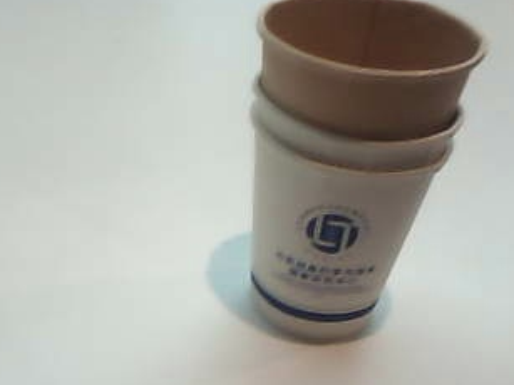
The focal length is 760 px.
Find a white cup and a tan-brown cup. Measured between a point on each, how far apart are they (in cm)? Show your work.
White cup: at (337, 198), depth ~ 26.0 cm
Tan-brown cup: at (392, 89), depth ~ 23.2 cm
Gap in the image plane ~ 3.3 cm
Depth gap = 26.0 - 23.2 = 2.8 cm
Total distance = sqrt(gap in the image plane**2 + depth gap**2) = sqrt(3.3**2 + 2.8**2) = 4.3 cm
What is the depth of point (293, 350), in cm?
30.4
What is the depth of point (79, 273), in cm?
33.5
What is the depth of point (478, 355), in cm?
31.0
